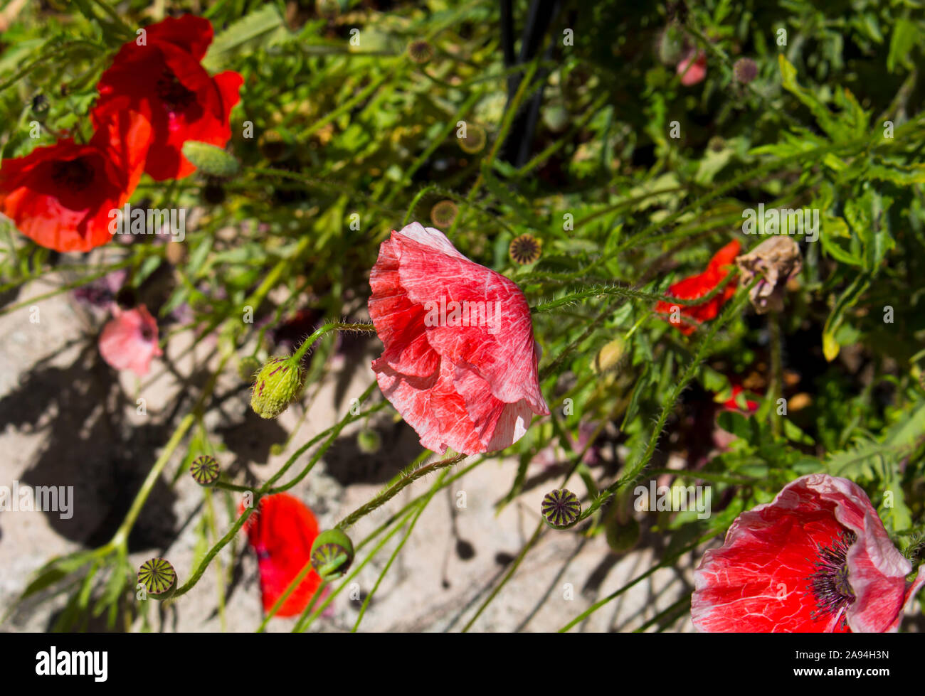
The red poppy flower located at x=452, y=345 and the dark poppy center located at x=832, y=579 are 0.140 m apart.
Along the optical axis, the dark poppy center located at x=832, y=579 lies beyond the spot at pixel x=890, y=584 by 0.043 m.
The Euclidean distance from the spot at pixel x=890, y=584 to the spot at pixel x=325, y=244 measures 0.268 m.
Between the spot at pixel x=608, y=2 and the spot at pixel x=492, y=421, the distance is 0.241 m.
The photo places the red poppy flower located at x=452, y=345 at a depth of 0.231 m.
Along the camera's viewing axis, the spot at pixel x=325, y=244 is 0.410 m out.
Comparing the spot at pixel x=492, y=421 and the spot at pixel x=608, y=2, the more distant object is the spot at pixel x=608, y=2.
